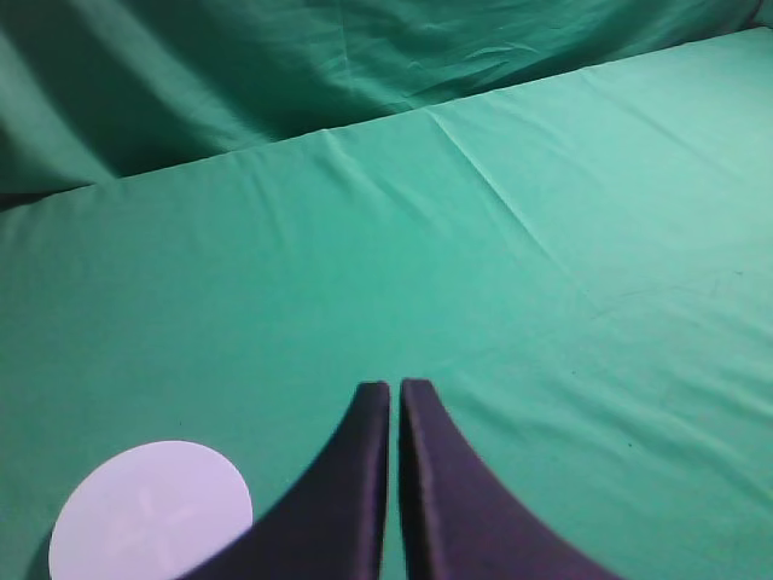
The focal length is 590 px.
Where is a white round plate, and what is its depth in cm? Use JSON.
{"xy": [160, 508], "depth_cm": 38.7}
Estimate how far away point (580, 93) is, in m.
0.750
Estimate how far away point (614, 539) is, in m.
0.368
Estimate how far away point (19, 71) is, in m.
0.577
